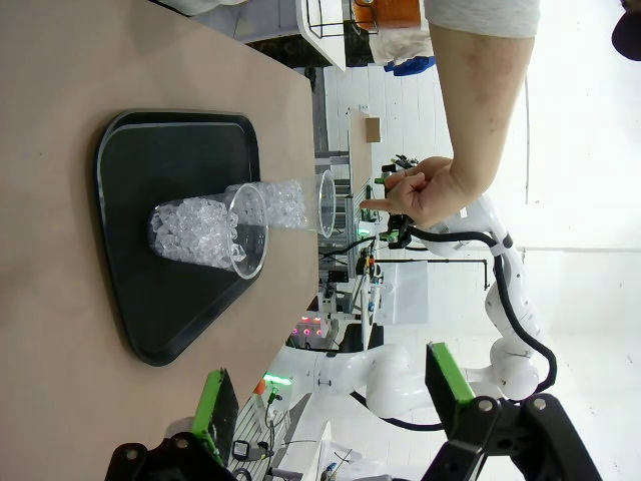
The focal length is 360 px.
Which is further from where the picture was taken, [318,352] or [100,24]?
[318,352]

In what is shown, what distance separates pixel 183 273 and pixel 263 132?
312 mm

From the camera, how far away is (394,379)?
2.719ft

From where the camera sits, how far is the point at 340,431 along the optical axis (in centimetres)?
273.6

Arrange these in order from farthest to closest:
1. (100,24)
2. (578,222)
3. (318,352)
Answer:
(578,222)
(318,352)
(100,24)

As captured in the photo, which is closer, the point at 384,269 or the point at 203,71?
the point at 203,71

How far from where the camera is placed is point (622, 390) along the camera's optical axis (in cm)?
241.4

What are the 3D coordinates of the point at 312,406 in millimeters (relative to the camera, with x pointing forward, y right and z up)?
(3041, -154, -1288)

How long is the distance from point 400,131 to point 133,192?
12.056 feet

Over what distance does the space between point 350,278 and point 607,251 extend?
9.901ft

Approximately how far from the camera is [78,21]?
20.2 cm

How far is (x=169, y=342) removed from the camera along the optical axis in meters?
0.392

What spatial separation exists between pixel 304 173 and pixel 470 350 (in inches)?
142.97

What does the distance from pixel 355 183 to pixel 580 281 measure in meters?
2.911

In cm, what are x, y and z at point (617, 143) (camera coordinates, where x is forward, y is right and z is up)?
(281.3, 304.3, 124.8)

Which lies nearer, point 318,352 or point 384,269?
point 318,352

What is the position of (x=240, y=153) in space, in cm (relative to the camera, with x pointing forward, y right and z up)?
(52.5, -13.7, 16.5)

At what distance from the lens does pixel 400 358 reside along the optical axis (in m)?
0.896

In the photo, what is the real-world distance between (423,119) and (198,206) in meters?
3.669

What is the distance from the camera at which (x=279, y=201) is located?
0.424 metres

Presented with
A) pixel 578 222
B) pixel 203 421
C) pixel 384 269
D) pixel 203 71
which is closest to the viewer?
pixel 203 421

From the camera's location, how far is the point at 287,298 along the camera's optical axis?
31.56 inches

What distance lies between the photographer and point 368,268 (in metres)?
2.454
